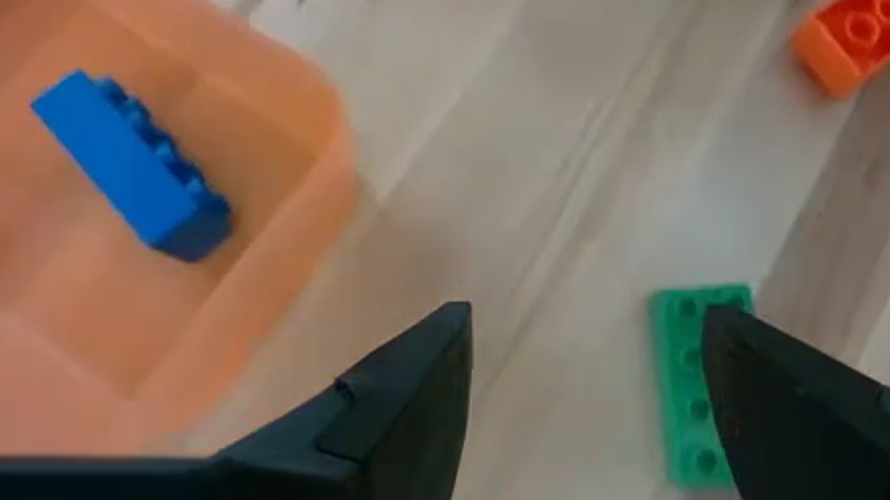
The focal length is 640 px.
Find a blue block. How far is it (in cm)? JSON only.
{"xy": [135, 165], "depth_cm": 20.1}
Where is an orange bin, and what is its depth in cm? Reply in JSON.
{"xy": [280, 159], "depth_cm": 23.7}
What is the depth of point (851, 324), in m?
0.236
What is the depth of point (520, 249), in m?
0.235
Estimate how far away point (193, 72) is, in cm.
24.2
